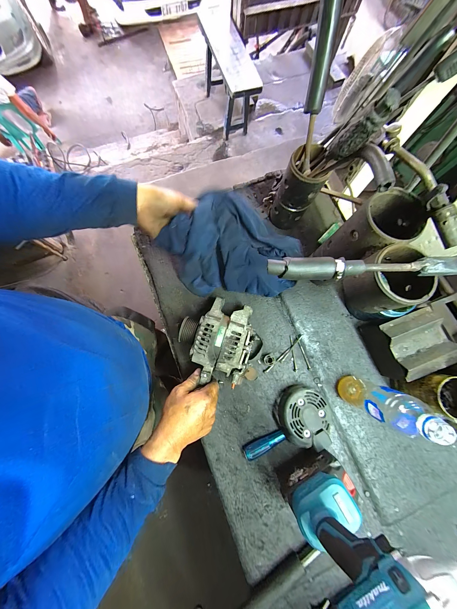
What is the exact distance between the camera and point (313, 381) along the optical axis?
0.479 metres

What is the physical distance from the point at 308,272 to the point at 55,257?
1.650m

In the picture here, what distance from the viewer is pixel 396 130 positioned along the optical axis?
31.7 cm

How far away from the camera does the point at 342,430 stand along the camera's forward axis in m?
0.461

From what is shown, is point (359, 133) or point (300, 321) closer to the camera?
point (359, 133)

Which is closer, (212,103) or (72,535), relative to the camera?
(72,535)

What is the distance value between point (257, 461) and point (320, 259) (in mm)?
434

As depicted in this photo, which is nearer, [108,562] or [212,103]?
[108,562]

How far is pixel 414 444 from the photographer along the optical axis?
0.457 metres

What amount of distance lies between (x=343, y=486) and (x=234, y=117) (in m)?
2.543

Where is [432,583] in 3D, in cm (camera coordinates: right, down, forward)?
(17.8, 24.4, 18.3)

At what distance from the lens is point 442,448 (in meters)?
0.451

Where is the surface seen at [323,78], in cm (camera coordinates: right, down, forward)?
(14.2, -33.8, 31.4)

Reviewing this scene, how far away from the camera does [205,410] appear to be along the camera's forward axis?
36.5 cm

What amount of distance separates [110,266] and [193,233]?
1.207m

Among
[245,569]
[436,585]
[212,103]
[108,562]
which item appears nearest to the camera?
[436,585]

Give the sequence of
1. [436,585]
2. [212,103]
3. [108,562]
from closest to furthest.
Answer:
[436,585] → [108,562] → [212,103]

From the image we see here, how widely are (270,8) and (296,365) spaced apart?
98.24 inches

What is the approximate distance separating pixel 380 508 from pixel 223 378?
41.5cm

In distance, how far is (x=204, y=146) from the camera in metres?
1.864

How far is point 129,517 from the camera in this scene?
0.921 feet

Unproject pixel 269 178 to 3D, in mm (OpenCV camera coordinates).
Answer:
(112, -343, 571)

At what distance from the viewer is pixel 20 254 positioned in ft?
3.936
